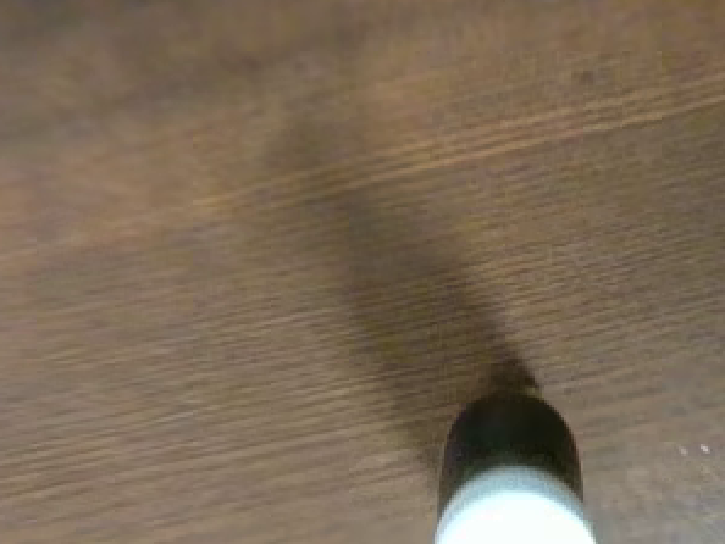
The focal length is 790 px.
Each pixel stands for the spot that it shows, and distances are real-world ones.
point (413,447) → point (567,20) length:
14.6 cm
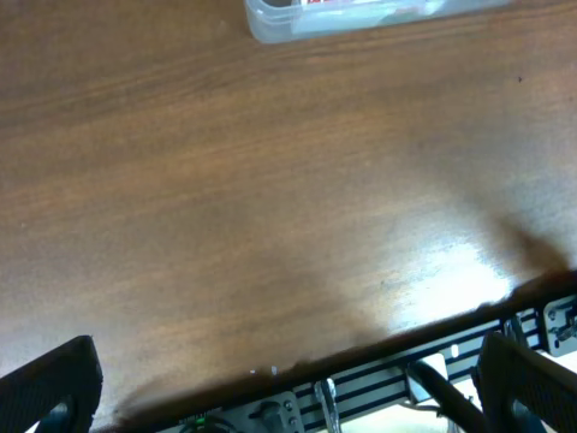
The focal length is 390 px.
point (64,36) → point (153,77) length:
8.7 cm
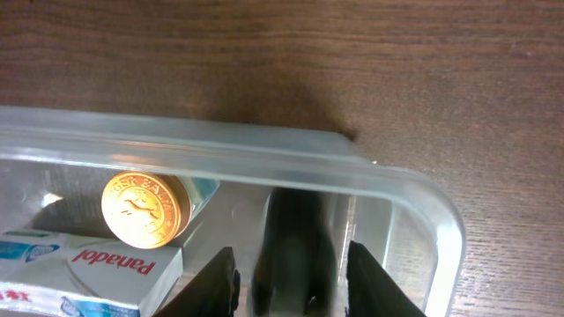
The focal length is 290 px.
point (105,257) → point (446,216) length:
18.9 cm
